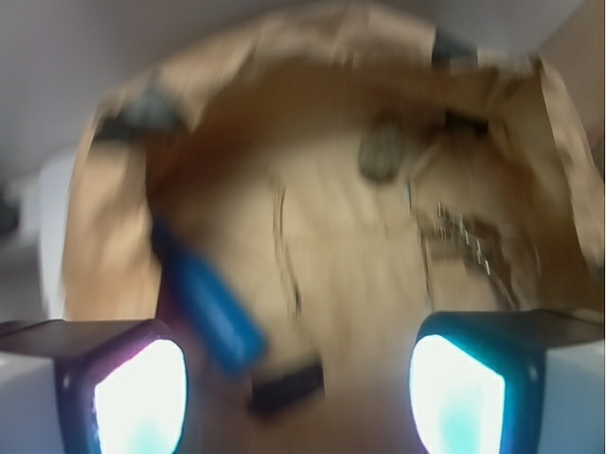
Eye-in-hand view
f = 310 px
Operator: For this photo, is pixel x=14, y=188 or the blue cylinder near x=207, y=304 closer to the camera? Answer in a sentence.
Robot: It's the blue cylinder near x=207, y=304.
